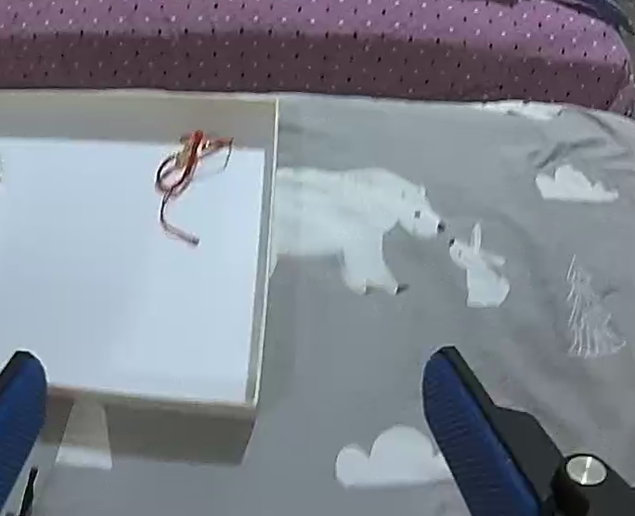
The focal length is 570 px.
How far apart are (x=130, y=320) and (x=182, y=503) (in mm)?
125

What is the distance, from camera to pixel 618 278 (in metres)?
0.404

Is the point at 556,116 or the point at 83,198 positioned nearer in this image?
the point at 83,198

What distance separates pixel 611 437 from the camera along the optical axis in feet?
1.113

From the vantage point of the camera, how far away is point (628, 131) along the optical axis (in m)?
0.489

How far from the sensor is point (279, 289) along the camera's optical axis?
0.380m

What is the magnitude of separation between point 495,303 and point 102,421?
26.8 centimetres

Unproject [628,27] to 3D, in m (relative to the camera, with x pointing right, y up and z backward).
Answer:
(0.691, 0.465, -1.030)

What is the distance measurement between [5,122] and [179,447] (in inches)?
12.07

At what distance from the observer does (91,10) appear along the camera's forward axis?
96.5cm

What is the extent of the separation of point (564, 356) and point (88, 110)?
405 millimetres

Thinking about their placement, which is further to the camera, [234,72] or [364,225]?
[234,72]

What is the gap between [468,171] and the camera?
0.445 m

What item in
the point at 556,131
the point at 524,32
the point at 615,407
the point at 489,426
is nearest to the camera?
the point at 489,426

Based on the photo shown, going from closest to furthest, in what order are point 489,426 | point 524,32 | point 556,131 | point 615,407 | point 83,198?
point 489,426 → point 615,407 → point 83,198 → point 556,131 → point 524,32

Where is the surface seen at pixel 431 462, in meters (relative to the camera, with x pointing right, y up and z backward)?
(0.072, -0.124, -0.329)

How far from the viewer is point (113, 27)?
96.7cm

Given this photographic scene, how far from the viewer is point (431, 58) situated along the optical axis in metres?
1.022

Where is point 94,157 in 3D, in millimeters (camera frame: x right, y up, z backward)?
(-175, 78, -422)

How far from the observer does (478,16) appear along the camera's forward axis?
99.8 cm

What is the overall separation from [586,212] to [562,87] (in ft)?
2.485

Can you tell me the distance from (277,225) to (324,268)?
0.156 feet

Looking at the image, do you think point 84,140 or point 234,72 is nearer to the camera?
point 84,140
